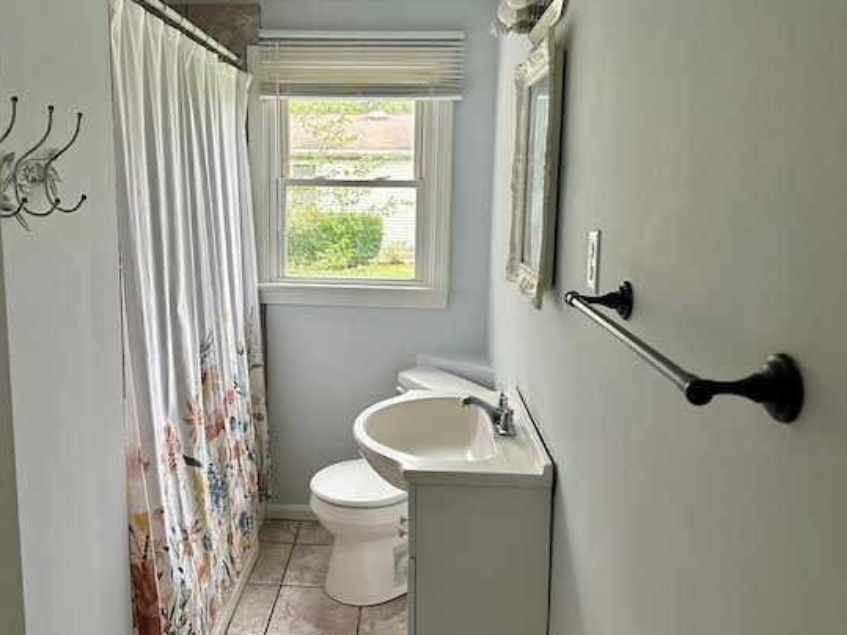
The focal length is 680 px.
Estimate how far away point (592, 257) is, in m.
1.266
